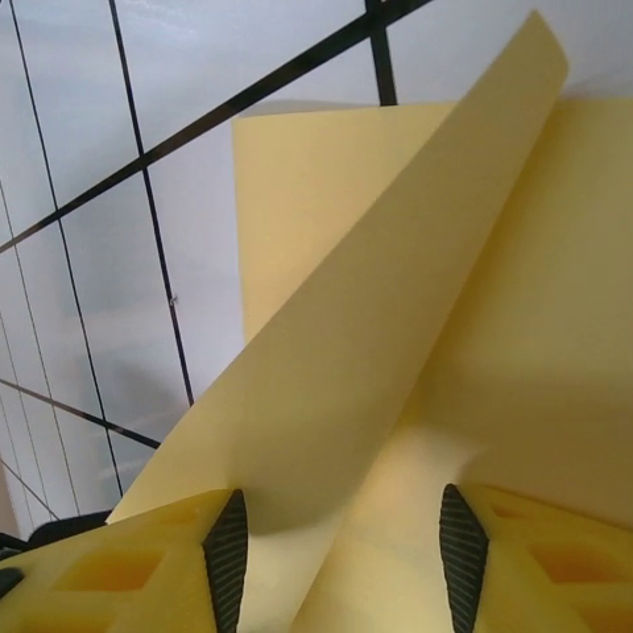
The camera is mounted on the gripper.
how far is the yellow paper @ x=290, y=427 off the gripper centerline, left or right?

Left: 9 millimeters

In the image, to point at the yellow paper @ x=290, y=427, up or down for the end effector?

Up

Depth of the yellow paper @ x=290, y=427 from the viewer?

Around 88 millimeters

